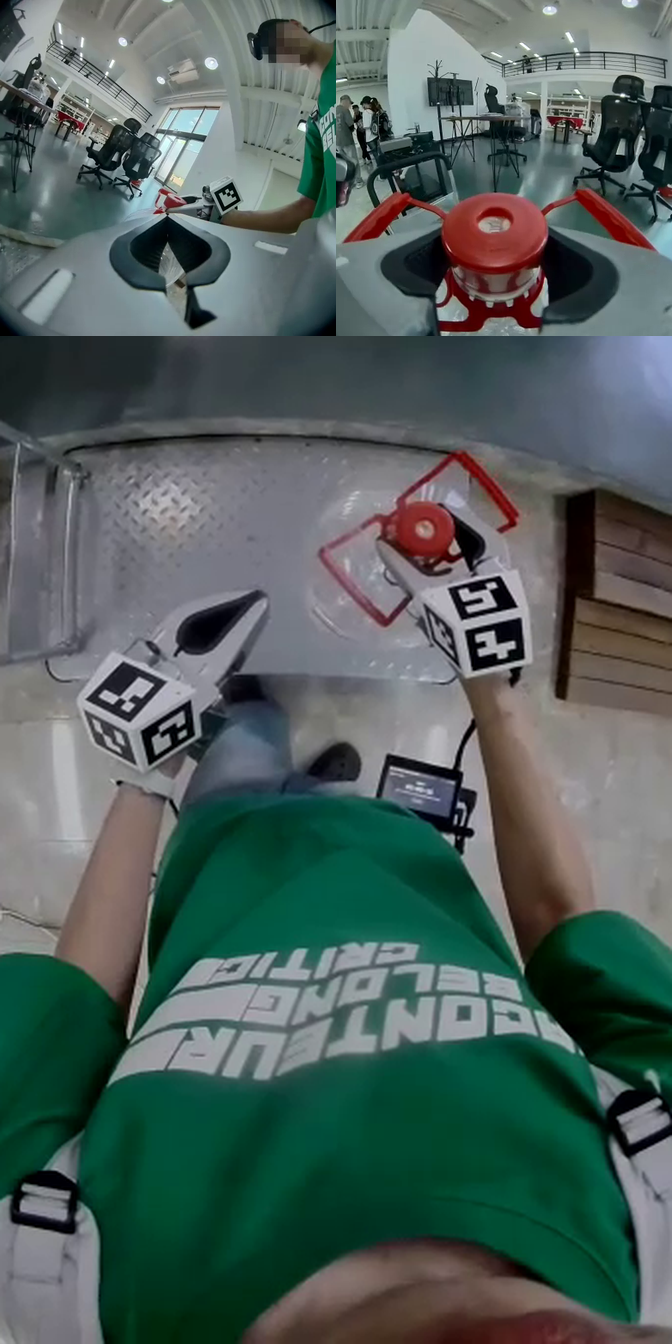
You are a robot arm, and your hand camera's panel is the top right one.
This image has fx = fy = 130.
depth of point x=558, y=160
A) 14.5 ft
B) 7.2 ft
B
From the camera's point of view, is point x=592, y=70 or point x=457, y=123 farther away?
A) point x=592, y=70
B) point x=457, y=123
A
Quick one: depth of point x=547, y=146?
A) 15.6 ft
B) 10.2 ft
B
Say how much deeper point x=463, y=90 sits than point x=408, y=85.
A) 1.4 ft
B) 3.1 ft
C) 2.1 ft
B
distance camera point x=474, y=164
A) 13.9 ft
B) 3.1 ft
C) 6.6 ft
D) 1.5 ft
C
